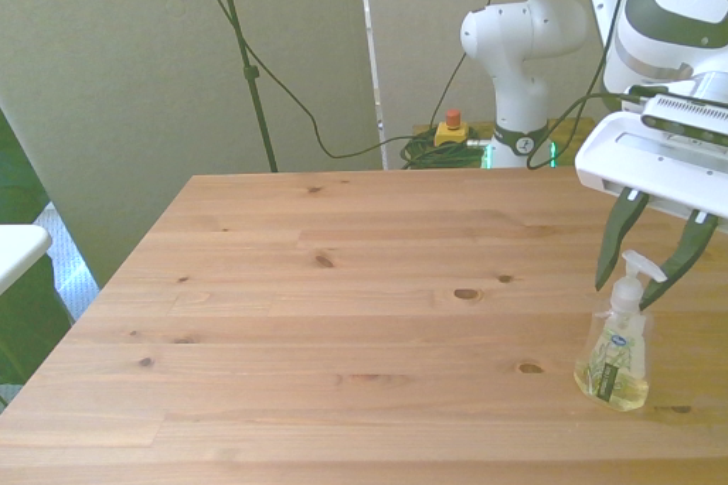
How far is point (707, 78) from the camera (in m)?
0.514
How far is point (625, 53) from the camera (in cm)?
57.1
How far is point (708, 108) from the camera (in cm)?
49.5
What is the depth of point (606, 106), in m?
0.663
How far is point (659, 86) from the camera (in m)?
0.583
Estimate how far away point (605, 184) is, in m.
0.553
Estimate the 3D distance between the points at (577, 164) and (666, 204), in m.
0.091
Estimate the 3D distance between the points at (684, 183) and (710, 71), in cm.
11.3
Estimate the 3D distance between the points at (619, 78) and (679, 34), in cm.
9.2
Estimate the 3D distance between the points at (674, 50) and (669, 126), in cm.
7.4
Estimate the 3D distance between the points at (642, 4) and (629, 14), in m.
0.015
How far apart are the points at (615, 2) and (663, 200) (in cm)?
29.4
